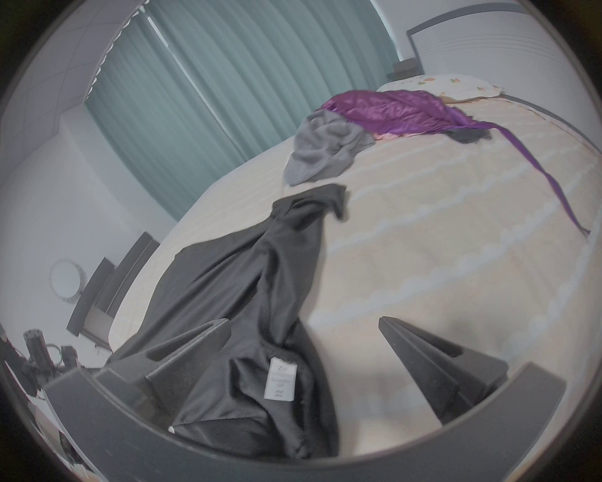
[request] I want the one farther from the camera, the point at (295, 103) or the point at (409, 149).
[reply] the point at (295, 103)
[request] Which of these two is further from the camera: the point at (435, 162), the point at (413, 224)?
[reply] the point at (435, 162)
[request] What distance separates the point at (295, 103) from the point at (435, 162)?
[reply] 56.1 inches
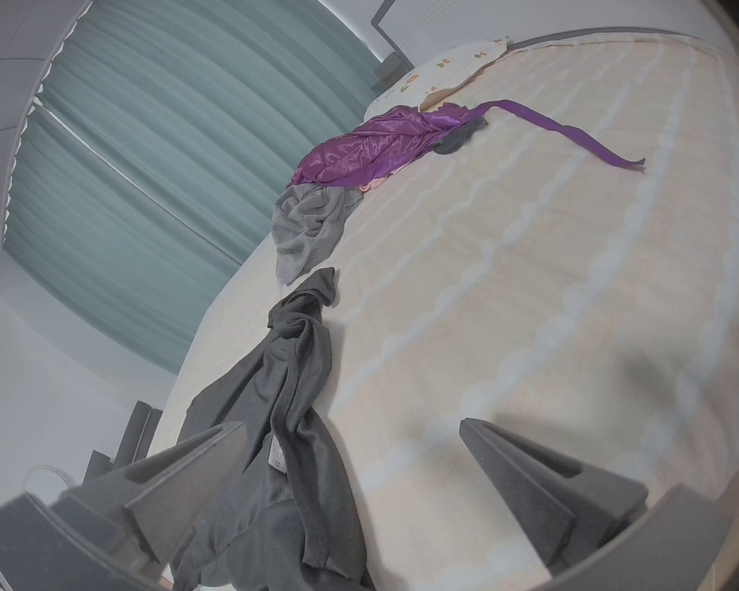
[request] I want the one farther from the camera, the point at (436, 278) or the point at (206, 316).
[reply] the point at (206, 316)
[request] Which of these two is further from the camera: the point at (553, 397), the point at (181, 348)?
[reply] the point at (181, 348)
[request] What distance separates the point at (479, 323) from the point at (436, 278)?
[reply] 2.4 inches
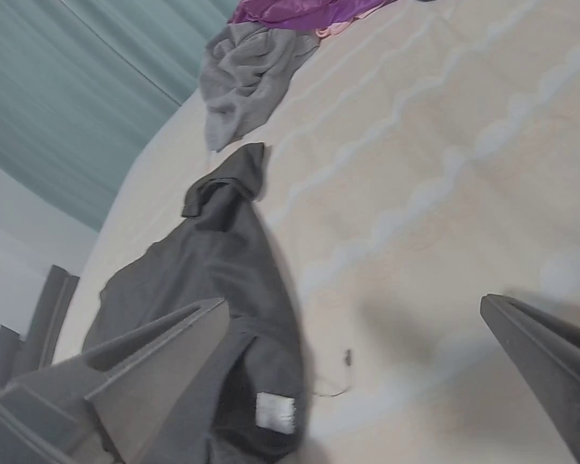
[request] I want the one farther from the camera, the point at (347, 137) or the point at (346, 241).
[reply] the point at (347, 137)
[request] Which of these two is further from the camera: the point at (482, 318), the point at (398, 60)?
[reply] the point at (398, 60)
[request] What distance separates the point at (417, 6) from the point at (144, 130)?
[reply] 74.8 inches
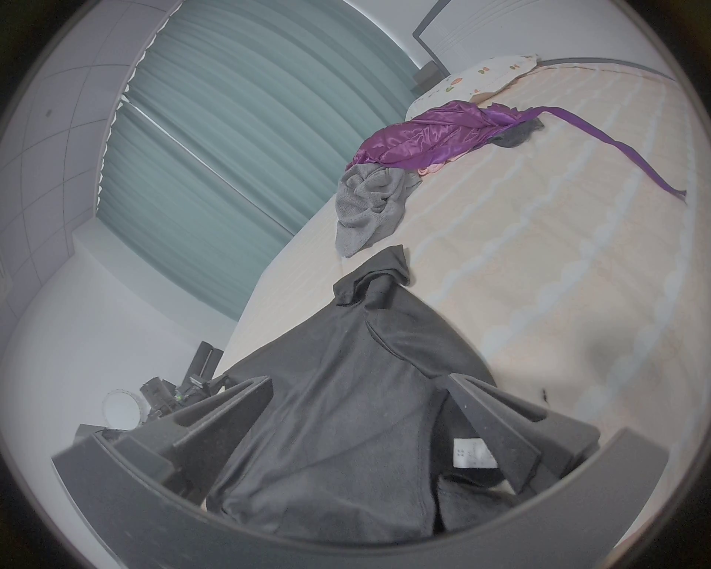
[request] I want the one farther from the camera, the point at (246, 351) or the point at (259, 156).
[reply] the point at (259, 156)
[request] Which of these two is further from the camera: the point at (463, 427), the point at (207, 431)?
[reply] the point at (463, 427)
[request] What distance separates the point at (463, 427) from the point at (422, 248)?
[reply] 8.1 inches
